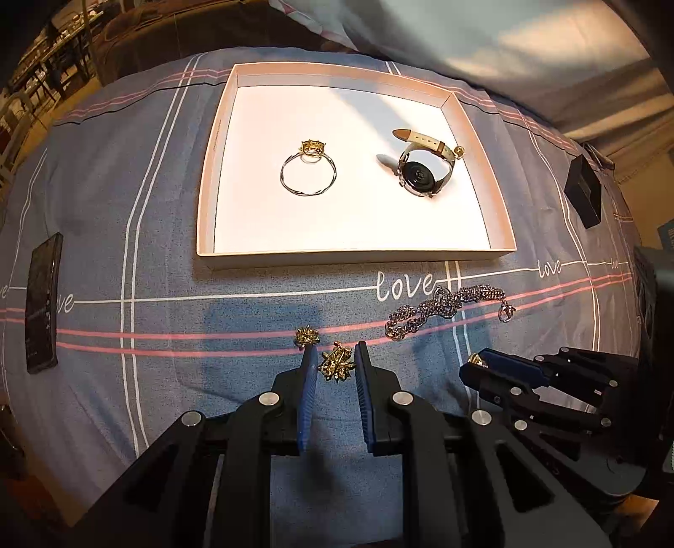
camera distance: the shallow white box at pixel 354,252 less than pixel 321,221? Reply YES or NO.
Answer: YES.
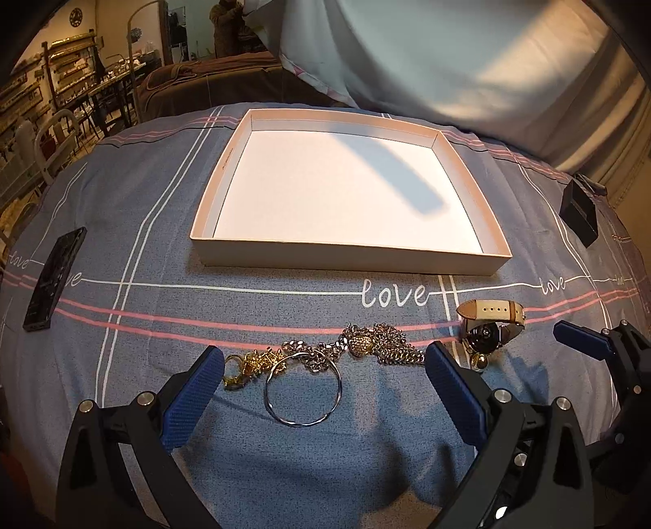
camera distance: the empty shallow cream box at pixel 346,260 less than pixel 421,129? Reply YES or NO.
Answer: YES.
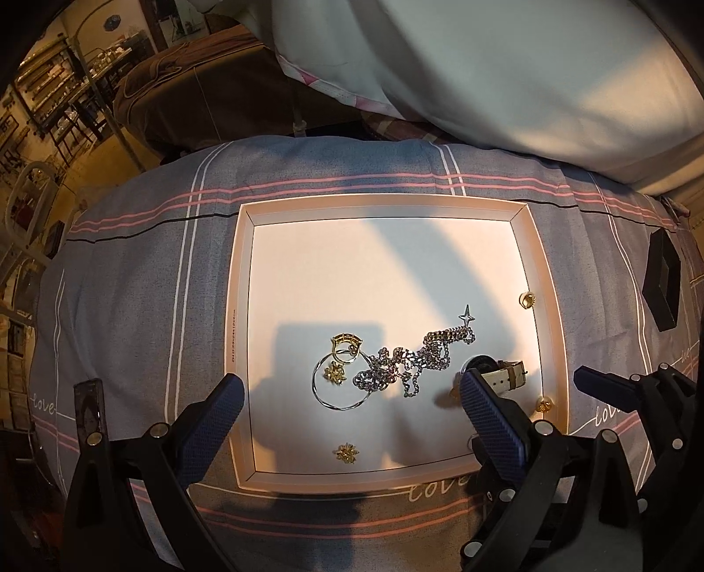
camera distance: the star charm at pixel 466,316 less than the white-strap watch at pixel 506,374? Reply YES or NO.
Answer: NO.
